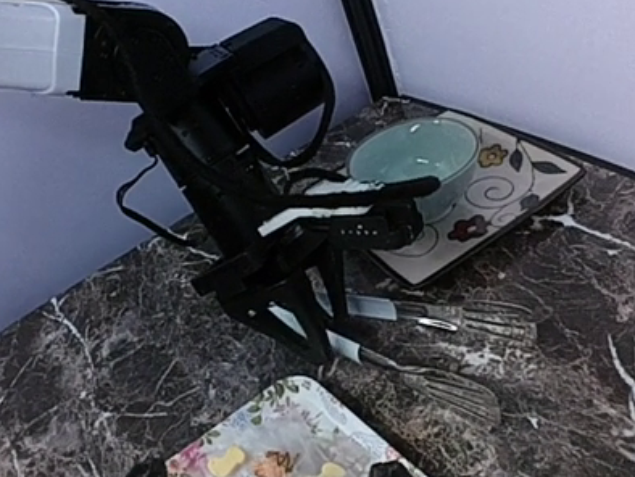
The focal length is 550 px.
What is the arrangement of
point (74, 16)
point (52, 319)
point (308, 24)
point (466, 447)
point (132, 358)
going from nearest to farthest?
point (74, 16), point (466, 447), point (132, 358), point (52, 319), point (308, 24)

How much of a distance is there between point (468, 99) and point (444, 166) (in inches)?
8.35

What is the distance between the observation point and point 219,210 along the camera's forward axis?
35.1cm

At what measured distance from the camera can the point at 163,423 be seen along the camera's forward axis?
1.341 feet

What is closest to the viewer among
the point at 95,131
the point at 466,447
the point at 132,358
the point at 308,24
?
the point at 466,447

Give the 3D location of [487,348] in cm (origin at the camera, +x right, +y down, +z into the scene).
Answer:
(12.2, 7.9, 37.8)

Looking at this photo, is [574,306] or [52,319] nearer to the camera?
[574,306]

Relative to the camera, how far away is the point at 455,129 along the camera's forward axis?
0.486 meters

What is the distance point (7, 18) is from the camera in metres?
0.261

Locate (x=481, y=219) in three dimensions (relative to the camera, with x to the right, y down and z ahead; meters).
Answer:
(0.143, -0.015, 0.469)

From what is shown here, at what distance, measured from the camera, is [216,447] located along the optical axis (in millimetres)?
367

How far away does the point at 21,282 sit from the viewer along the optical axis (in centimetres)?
62.0

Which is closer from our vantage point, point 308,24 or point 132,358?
point 132,358

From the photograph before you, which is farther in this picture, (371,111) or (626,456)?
(371,111)

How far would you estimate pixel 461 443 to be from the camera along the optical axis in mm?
327

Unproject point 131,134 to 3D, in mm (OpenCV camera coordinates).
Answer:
(-128, -71, 361)

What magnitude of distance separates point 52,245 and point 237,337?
1.023ft

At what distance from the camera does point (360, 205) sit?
322mm

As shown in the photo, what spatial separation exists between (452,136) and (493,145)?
8.3 cm

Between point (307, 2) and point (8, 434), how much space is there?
2.026 ft

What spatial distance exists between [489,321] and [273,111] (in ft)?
0.715

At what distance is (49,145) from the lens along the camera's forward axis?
578mm

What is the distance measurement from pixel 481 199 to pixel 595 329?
175 mm
